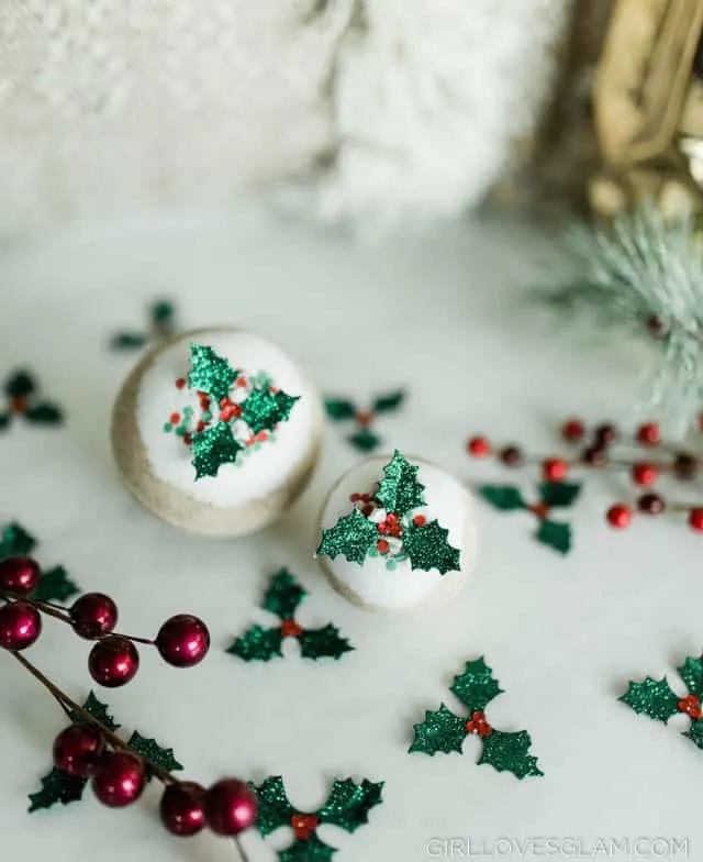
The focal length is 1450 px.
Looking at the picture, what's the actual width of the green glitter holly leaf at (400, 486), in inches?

0.5 inches

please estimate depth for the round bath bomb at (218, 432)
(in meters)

0.426 meters

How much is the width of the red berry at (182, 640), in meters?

0.015 meters

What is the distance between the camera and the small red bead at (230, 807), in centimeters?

38.2 centimeters

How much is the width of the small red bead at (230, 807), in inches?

0.5 inches

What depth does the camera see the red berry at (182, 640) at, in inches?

16.3 inches

